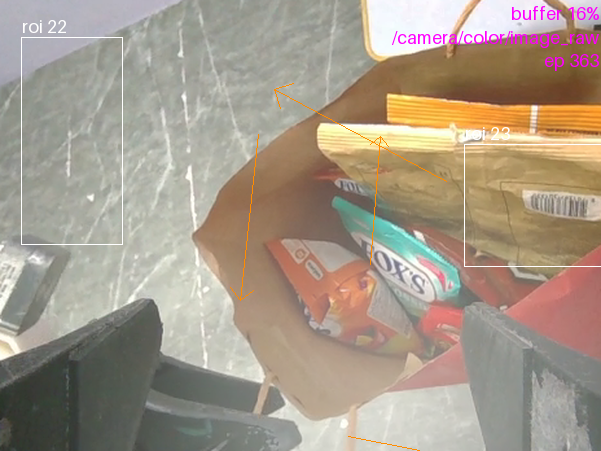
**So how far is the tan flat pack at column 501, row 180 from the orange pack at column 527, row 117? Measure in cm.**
4.1

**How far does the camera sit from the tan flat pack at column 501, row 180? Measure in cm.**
30.3

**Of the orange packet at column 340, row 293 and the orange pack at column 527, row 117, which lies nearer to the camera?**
orange pack

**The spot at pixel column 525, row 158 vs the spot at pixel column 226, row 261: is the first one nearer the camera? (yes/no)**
Yes

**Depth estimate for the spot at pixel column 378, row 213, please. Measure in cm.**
44.9

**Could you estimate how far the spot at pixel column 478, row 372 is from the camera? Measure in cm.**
13.4

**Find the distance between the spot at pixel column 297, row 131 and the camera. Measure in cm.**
36.2

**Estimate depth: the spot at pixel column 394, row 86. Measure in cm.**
36.0

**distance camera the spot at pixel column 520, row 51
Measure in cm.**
32.1

